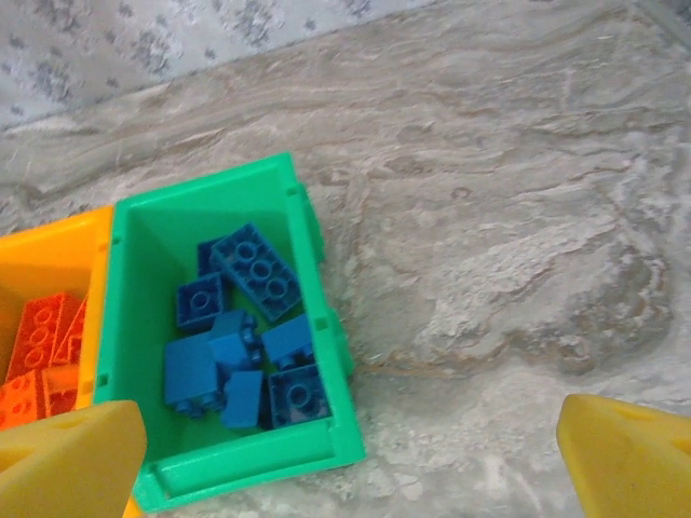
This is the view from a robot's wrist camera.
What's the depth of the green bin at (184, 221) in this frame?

29 cm

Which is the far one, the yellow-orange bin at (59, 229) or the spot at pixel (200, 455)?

the yellow-orange bin at (59, 229)

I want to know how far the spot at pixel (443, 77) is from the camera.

40 cm

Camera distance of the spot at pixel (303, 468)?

21 cm

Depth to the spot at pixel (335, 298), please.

30 cm

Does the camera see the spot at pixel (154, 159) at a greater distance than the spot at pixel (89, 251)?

yes

